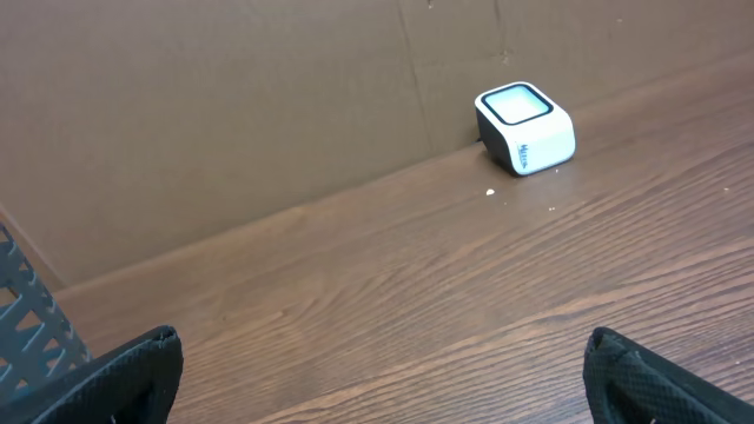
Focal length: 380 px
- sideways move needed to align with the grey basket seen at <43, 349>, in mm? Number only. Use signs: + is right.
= -208
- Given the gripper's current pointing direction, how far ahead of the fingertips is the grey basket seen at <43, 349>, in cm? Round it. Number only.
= 10
